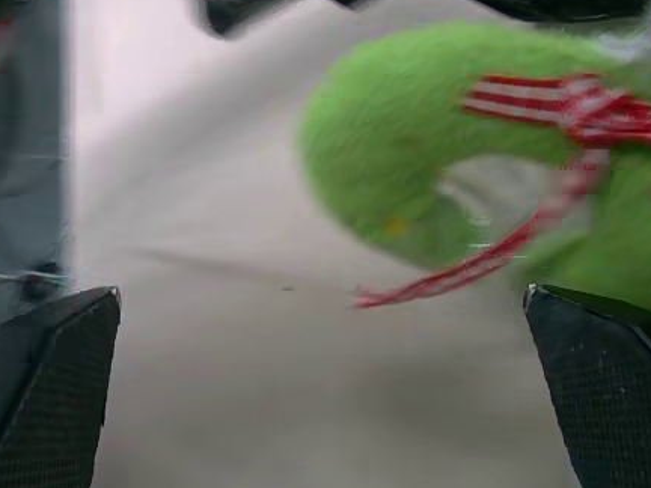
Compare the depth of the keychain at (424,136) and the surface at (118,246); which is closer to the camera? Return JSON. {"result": "keychain at (424,136)"}
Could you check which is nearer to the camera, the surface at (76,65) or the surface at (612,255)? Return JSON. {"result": "surface at (612,255)"}
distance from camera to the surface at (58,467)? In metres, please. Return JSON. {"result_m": 0.068}
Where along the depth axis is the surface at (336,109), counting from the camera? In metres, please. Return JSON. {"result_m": 0.109}
